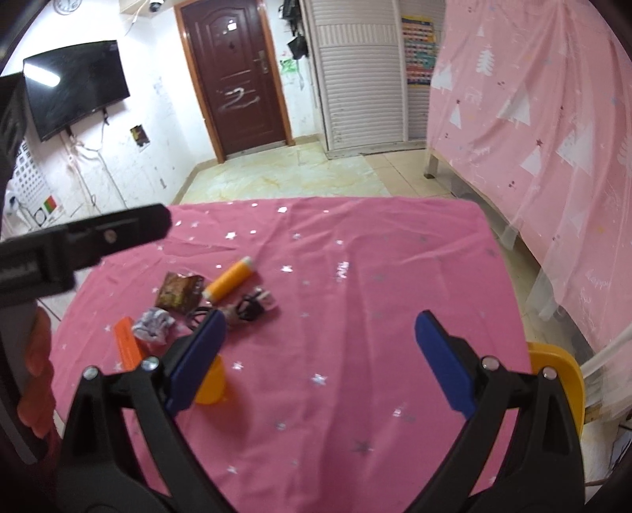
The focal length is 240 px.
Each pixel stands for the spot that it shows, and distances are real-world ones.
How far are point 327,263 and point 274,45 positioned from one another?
2.579 m

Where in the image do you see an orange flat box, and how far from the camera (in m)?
[127, 343], 0.154 m

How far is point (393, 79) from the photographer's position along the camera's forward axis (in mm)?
1639

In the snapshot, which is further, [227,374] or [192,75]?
[192,75]

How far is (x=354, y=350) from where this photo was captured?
0.164 m

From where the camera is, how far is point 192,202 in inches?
78.60

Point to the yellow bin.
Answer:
(574, 379)

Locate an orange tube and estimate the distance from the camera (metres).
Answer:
(229, 284), 0.212 metres

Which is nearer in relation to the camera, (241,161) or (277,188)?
(277,188)

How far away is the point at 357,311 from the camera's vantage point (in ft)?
0.615

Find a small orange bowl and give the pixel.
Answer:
(211, 381)

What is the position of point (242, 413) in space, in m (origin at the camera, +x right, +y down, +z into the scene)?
(-0.054, 0.116, 0.136)

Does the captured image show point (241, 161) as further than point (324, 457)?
Yes

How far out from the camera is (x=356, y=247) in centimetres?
23.8

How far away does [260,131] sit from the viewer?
2.440 m

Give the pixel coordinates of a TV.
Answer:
[75,87]

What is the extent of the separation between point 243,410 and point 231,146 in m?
2.859

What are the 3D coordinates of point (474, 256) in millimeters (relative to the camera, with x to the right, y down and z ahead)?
(152, 7, 205)

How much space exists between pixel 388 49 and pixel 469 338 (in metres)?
2.185

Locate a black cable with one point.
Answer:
[249,306]

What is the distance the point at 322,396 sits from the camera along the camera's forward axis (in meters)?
0.142

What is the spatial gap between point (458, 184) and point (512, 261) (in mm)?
699

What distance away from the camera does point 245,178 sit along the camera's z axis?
2.115 meters
